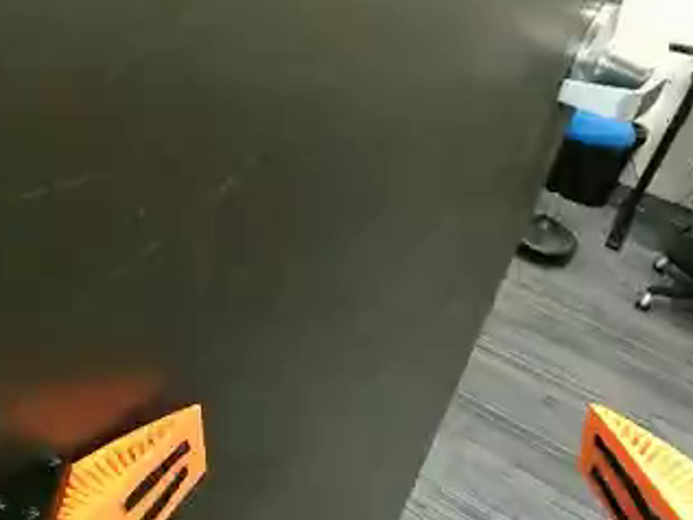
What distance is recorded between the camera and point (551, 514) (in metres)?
1.147

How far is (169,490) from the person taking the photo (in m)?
0.177

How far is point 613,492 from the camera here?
0.489 ft

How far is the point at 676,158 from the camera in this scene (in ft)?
8.280

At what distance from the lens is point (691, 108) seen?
2.210 meters

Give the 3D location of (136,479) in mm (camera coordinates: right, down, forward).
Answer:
(-62, 65, 152)

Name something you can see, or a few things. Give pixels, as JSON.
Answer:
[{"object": "tall dark flat door", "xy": [156, 38]}]

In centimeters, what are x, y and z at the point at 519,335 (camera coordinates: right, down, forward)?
(57.3, 24.8, 167.8)

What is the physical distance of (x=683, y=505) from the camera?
117 millimetres

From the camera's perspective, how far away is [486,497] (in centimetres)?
116.3

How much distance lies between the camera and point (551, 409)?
1.423 m
